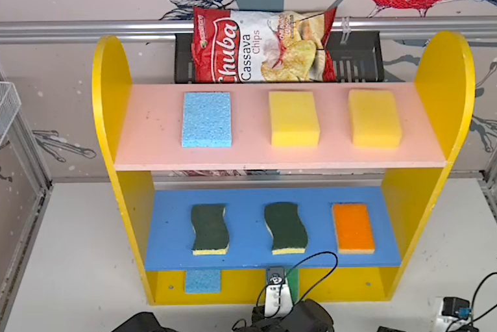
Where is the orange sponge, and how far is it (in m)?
(353, 224), 0.933 m
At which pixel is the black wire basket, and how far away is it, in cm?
(352, 52), 94.4 cm
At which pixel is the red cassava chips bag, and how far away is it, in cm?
(230, 46), 89.0 cm
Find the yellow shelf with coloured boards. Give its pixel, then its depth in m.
(213, 186), 1.254 m
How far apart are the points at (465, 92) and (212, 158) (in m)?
0.360
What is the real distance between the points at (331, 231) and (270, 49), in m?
0.368
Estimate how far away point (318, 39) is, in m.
0.873
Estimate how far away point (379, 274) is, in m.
1.027
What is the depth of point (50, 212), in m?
1.189
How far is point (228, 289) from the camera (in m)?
0.996
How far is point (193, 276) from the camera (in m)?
1.019
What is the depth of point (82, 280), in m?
1.044
